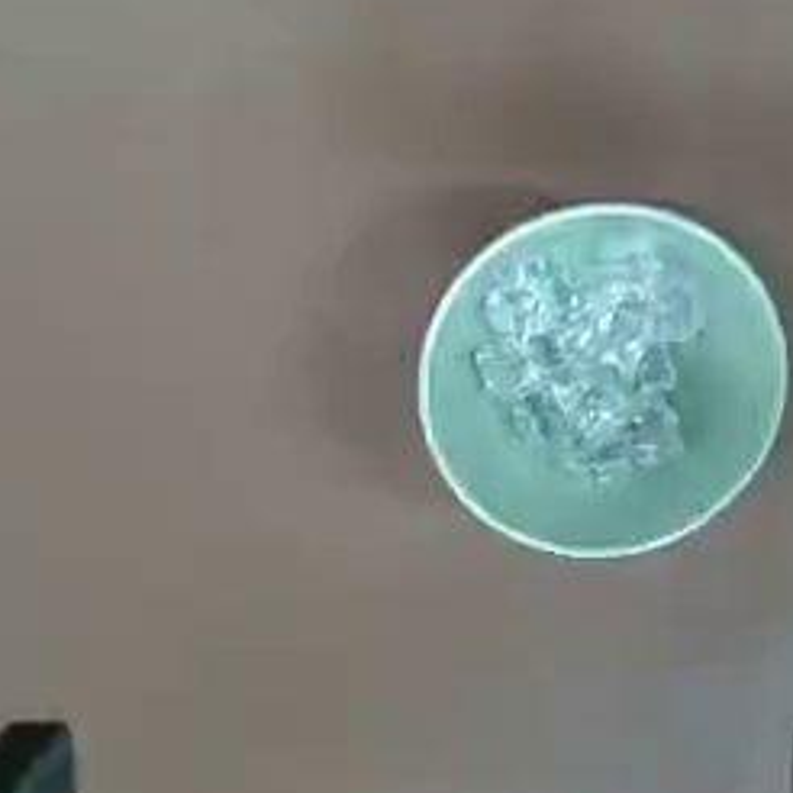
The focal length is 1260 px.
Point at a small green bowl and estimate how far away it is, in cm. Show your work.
Location: (607, 385)
Edge pixels: (417, 380), (788, 380)
Span in the image = 788 - 417 = 371 px
Actual span ≈ 12.3 cm
Distance = focal length · actual span / span in the image = 1260 · 12.3 / 371 = 41.8 cm
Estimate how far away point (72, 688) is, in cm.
47.8
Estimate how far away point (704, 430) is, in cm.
42.5
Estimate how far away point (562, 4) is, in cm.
42.3
